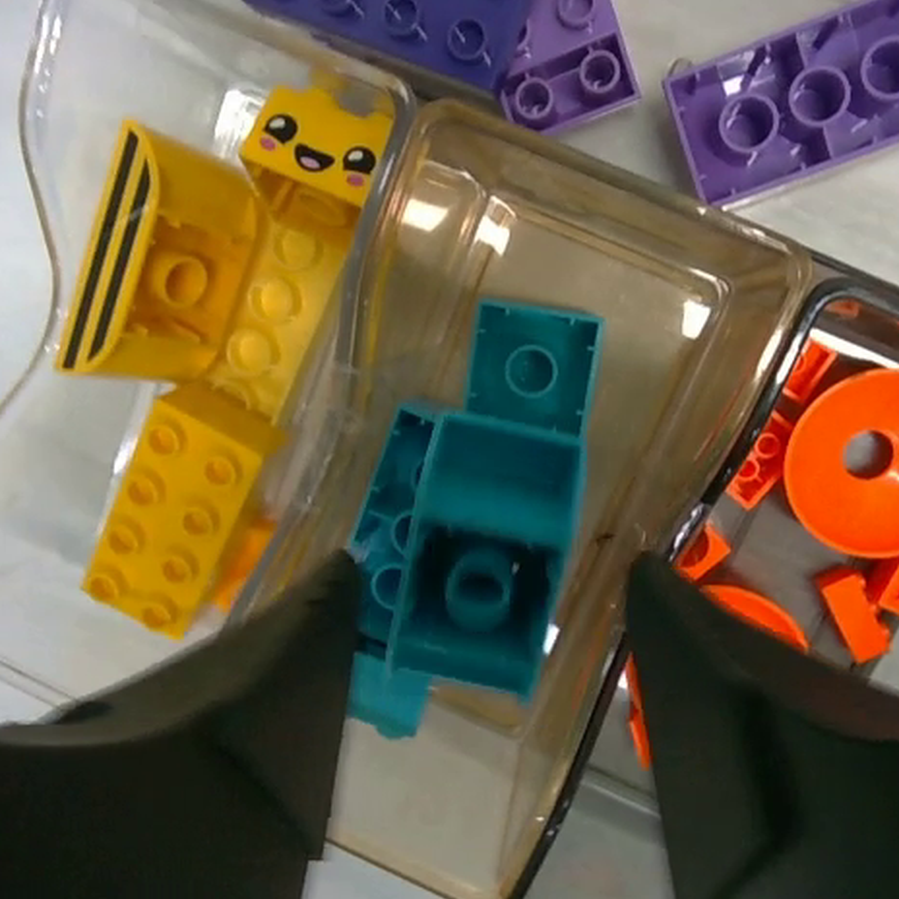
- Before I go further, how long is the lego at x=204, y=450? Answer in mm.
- 65 millimeters
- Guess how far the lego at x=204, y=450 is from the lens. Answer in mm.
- 194 millimeters
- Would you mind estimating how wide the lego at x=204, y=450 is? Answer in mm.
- 32 millimeters
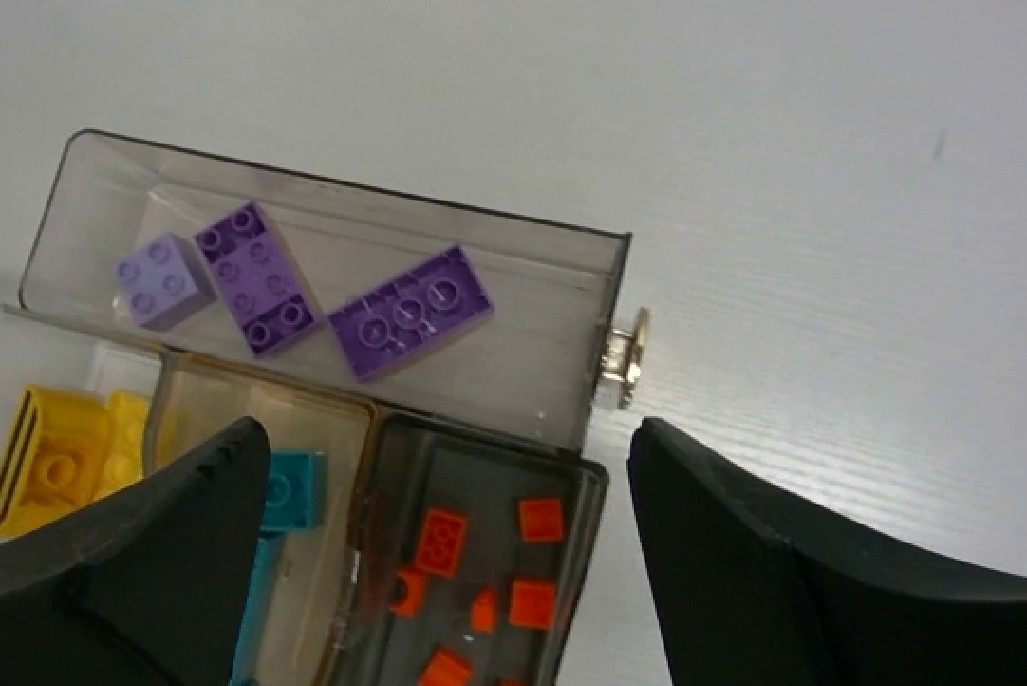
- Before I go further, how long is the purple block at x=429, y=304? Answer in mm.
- 62 millimeters
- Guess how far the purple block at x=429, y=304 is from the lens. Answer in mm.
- 309 millimeters
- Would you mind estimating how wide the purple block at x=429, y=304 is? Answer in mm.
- 32 millimeters
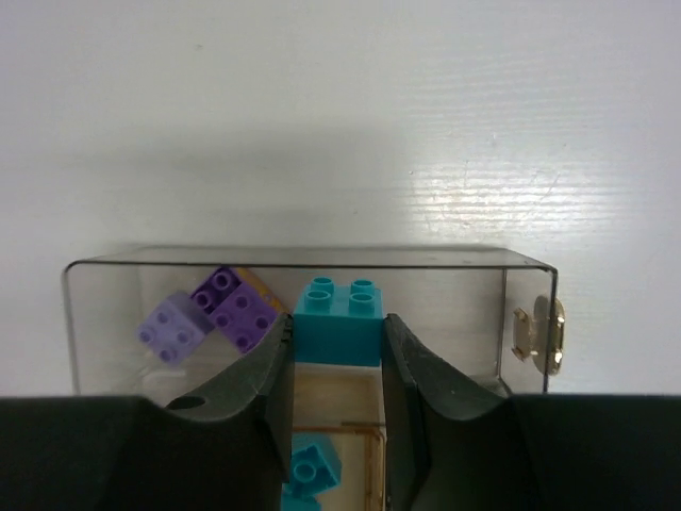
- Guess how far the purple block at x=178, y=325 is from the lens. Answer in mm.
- 237 millimeters
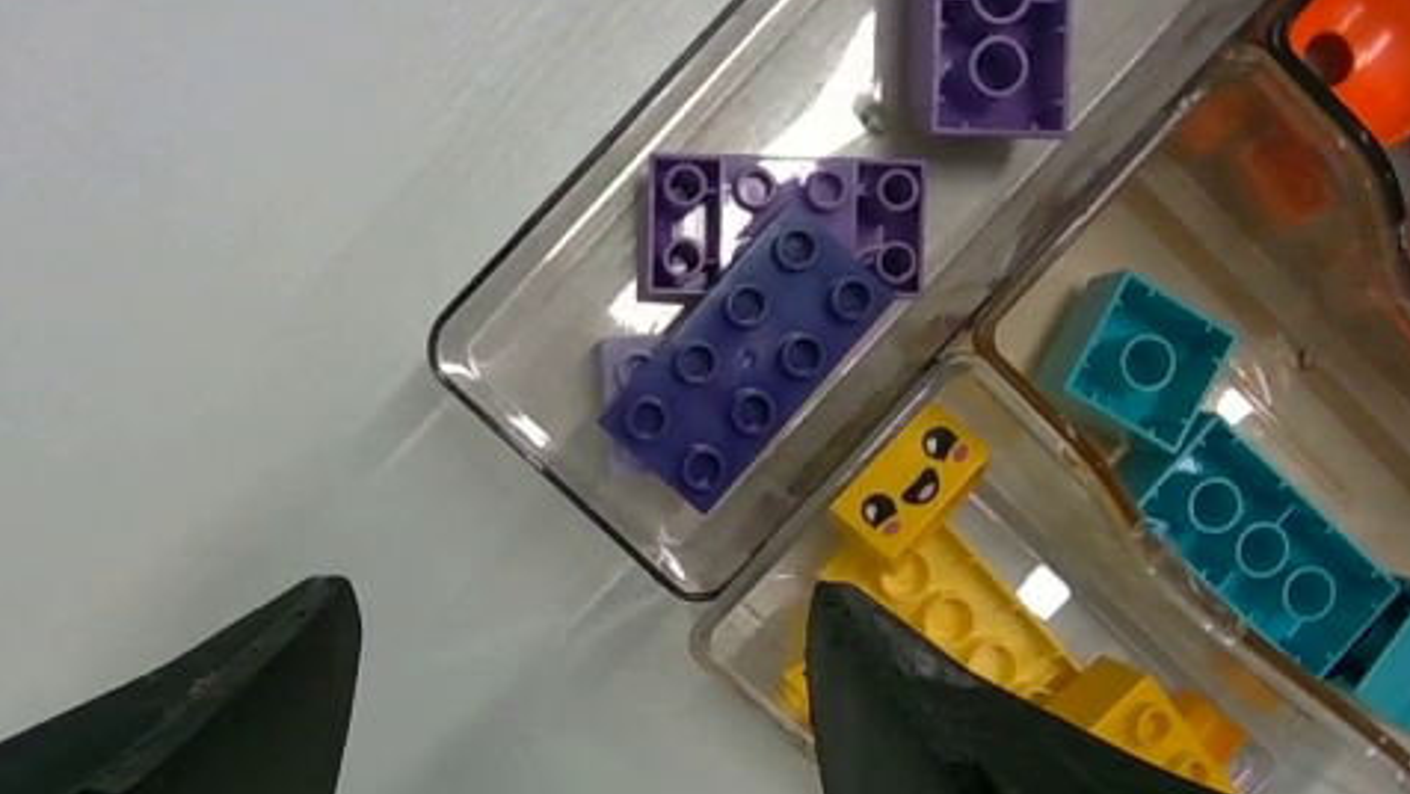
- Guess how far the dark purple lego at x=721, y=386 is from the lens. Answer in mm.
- 251 millimeters
